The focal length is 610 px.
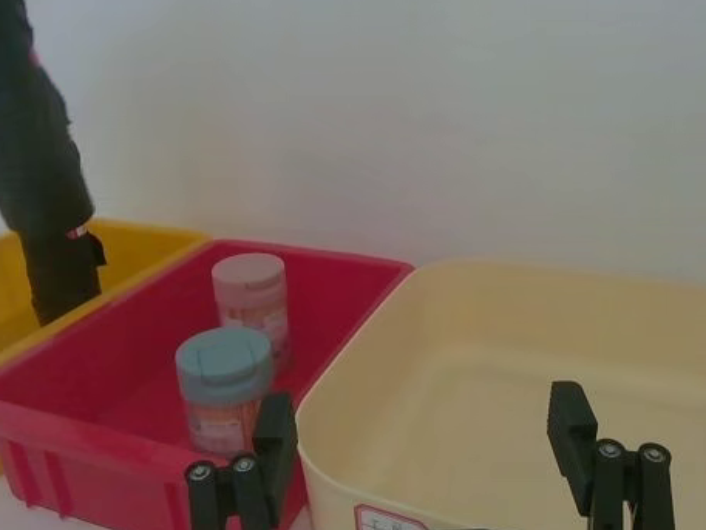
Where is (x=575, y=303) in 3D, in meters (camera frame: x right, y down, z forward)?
(0.158, 0.027, 0.421)

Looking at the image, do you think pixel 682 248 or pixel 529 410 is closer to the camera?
pixel 529 410

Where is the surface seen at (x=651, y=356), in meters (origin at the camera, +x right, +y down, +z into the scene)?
(0.209, 0.064, 0.409)

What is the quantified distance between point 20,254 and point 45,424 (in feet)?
0.93

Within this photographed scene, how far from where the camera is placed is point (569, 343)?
43.0cm

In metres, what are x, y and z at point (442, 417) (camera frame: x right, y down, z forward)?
(0.059, 0.101, 0.394)

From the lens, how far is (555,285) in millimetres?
424

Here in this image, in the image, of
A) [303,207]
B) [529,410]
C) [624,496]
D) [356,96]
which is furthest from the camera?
[303,207]

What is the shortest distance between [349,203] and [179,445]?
0.821 feet

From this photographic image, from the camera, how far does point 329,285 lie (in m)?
0.47

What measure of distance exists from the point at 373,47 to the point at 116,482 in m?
0.35

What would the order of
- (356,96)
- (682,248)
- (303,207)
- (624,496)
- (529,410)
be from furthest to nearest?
(303,207)
(356,96)
(682,248)
(529,410)
(624,496)

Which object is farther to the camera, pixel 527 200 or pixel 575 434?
pixel 527 200

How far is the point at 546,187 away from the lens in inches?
18.29

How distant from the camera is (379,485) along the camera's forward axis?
1.131 feet

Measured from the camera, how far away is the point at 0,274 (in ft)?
1.70

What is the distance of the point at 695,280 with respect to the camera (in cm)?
44.4

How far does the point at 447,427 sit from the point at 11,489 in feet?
0.82

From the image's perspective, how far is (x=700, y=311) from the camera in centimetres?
39.0

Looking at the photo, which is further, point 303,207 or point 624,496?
point 303,207

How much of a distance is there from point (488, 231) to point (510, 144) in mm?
74

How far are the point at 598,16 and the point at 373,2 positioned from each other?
0.17 metres

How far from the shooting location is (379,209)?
527 mm
